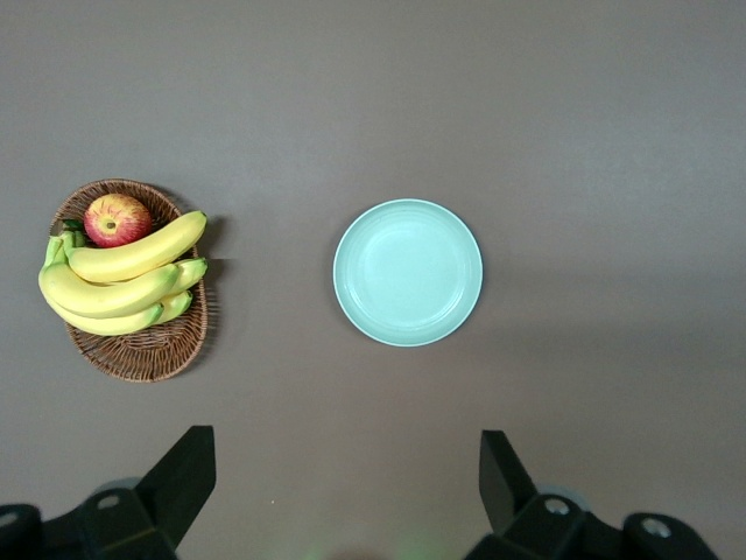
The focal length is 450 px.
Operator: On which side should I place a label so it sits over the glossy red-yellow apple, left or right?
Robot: Left
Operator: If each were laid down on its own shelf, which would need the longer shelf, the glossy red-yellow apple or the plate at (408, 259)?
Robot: The plate
